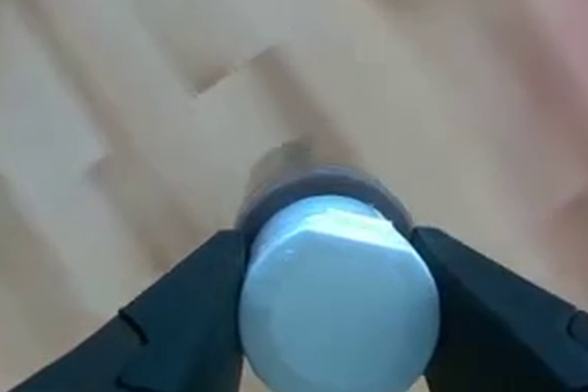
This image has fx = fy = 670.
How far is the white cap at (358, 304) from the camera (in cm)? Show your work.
True size ≈ 2.6 cm
Endpoints: (241, 304), (437, 304)
Apparent size = 437 − 241 = 196 px
Depth = focal length × true size / apparent size = 670 × 2.6 / 196 = 8.9 cm
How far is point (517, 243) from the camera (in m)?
0.287
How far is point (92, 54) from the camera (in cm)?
28.7
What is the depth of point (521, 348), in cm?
6.7
